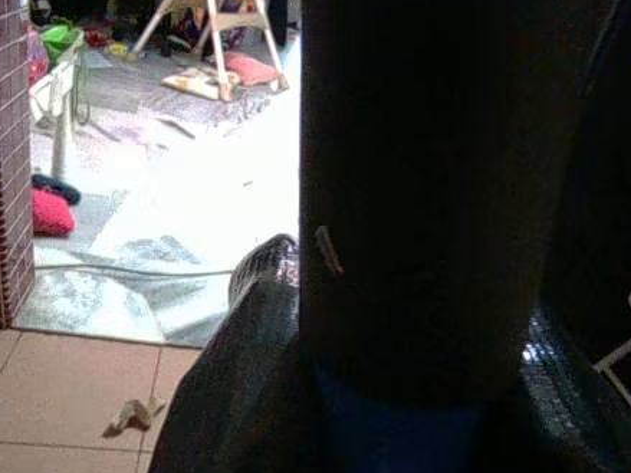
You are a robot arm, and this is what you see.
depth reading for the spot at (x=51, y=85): 1.37 m
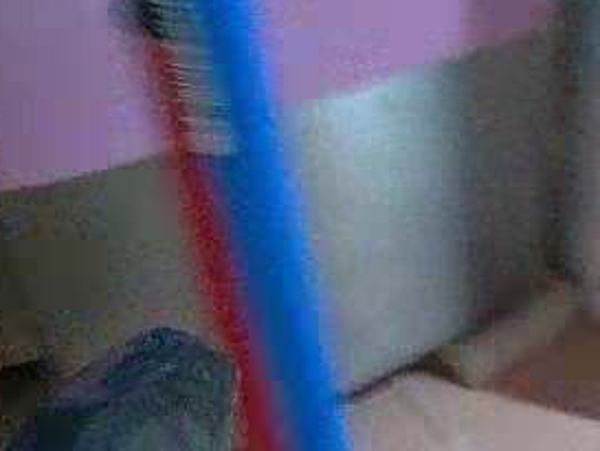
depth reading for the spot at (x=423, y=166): 0.91 m
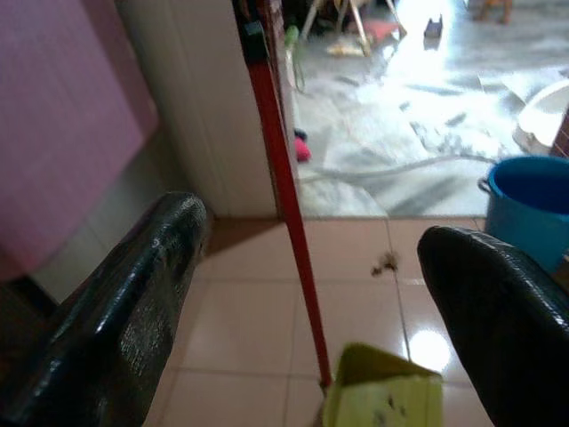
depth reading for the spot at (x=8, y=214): 0.54 m
